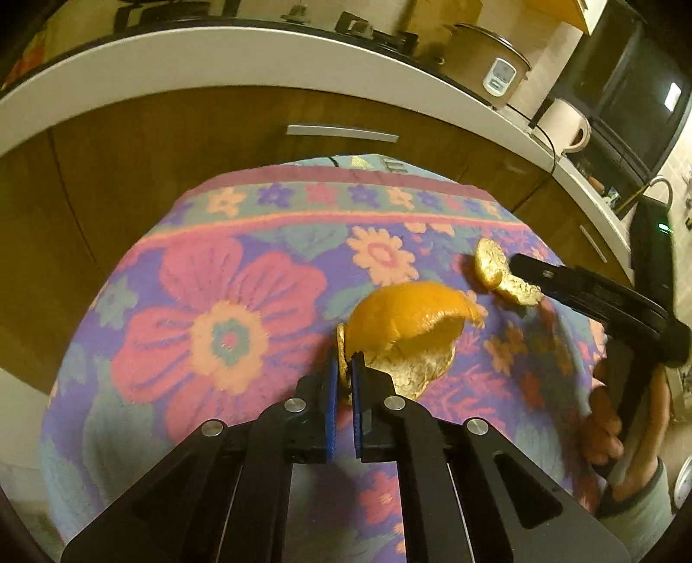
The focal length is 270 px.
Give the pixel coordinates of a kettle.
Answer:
(565,130)

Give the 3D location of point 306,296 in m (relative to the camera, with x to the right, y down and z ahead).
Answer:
(-0.022, 0.005, 0.149)

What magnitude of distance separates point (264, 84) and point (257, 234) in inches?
5.15

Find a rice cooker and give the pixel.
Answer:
[497, 73]

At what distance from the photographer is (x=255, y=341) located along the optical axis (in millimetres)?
125

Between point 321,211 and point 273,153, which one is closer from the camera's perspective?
point 321,211

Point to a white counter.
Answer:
(259, 56)

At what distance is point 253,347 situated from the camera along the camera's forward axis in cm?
12.3

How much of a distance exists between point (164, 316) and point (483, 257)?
0.729ft

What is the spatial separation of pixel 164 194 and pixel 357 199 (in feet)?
0.622

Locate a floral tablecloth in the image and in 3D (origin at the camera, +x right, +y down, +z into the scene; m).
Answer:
(225,337), at (-0.060, 0.025, 0.121)

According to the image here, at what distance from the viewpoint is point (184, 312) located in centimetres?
12.0

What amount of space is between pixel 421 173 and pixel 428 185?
0.088ft

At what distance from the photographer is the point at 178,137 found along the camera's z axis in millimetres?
168

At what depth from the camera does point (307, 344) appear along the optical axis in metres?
0.133

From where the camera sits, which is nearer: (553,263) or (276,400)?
(276,400)

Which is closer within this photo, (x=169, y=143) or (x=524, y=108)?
(x=169, y=143)

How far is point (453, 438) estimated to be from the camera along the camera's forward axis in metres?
0.068

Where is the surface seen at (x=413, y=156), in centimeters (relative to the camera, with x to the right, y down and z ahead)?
(9.8, -18.7, 34.4)

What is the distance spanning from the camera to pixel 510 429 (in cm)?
13.5

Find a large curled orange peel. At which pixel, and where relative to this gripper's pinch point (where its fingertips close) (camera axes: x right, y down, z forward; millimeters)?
(406, 316), offset (24, -23, -27)

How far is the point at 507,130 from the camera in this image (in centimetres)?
35.6
